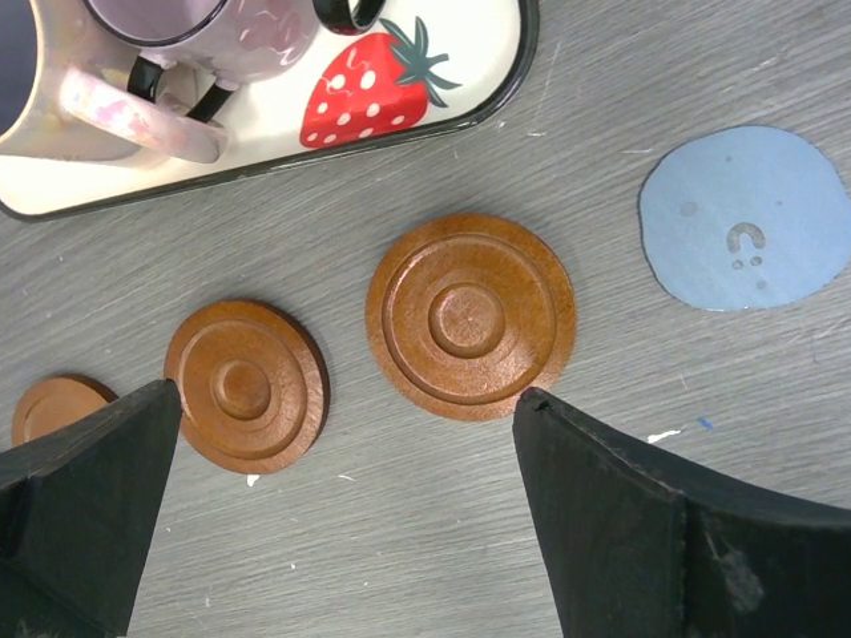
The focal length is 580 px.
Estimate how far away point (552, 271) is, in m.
0.28
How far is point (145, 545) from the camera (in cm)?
12.8
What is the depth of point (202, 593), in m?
0.40
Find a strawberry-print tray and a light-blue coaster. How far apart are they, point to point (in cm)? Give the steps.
Strawberry-print tray: pixel (438, 65), depth: about 28.9 cm
Light-blue coaster: pixel (747, 206), depth: about 26.0 cm
Gap in the image plane: about 15.7 cm
Depth gap = 28.9 - 26.0 = 2.9 cm
Total distance = sqrt(gap in the image plane^2 + depth gap^2) = sqrt(15.7^2 + 2.9^2) = 16.0 cm
